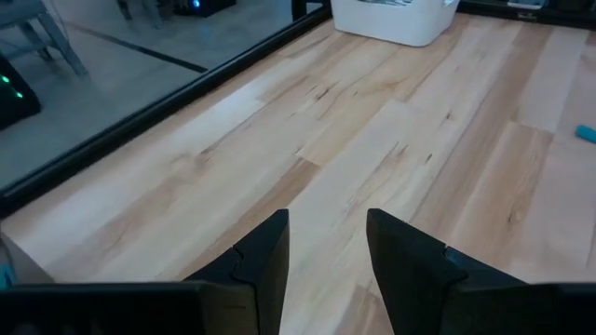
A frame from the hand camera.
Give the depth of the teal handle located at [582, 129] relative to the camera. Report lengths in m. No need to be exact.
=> 0.31 m.
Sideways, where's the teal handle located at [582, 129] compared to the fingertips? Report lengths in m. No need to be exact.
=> Right by 0.29 m.
